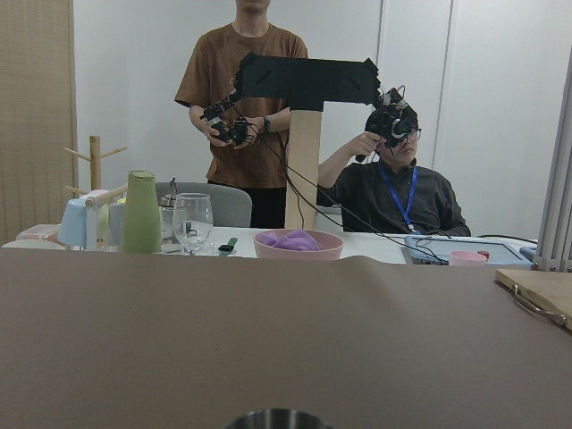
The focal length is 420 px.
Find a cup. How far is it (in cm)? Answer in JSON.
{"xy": [466, 258], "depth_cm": 92.2}
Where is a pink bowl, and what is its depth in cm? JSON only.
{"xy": [324, 240], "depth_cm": 96.3}
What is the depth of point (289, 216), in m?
1.32
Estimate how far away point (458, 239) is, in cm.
129.1
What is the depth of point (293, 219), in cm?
132.1
